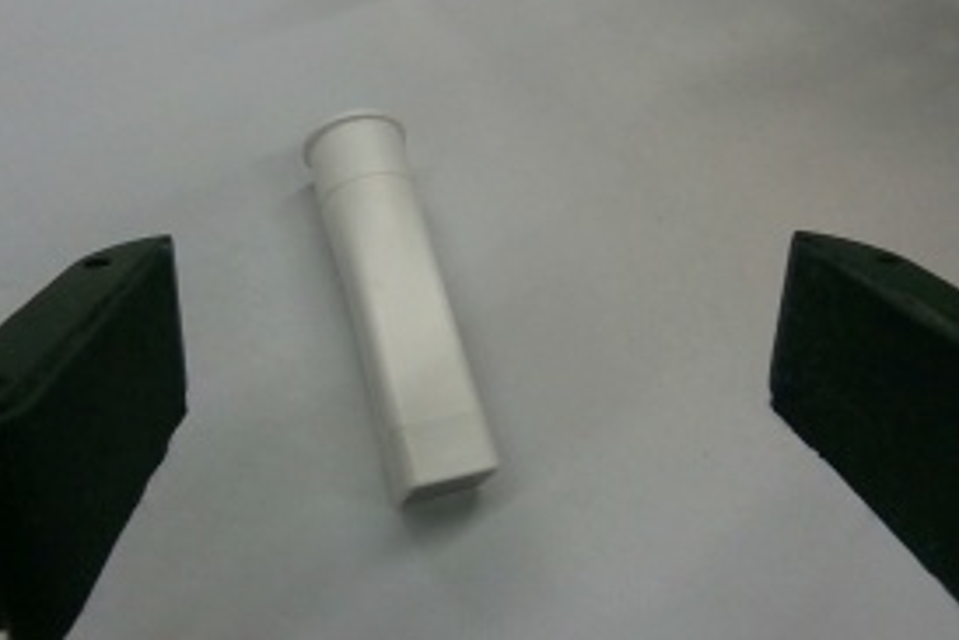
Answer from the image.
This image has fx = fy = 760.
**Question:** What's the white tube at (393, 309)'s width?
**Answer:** 22 mm

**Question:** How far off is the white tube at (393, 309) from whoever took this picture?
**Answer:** 166 mm

